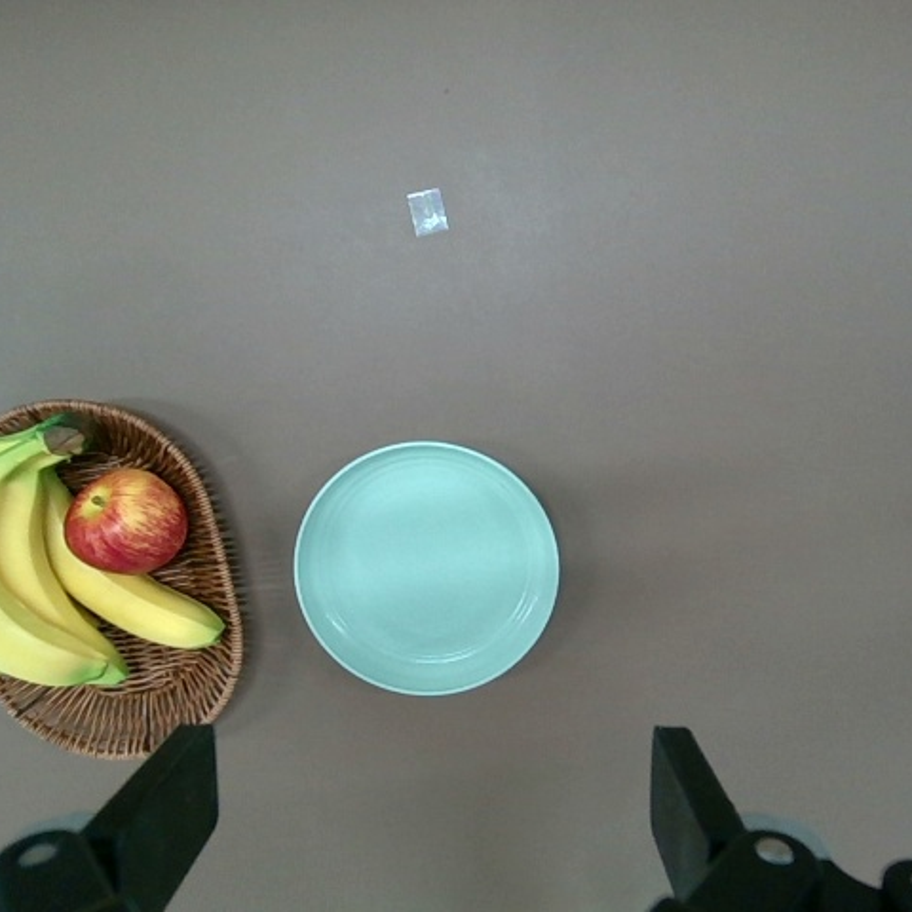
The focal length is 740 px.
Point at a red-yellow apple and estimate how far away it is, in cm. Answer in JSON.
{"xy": [128, 523], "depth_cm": 49.9}
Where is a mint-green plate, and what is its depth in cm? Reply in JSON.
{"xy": [428, 569], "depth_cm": 57.4}
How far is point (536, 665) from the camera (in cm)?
59.3
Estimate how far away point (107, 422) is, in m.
0.54
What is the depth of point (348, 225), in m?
0.53
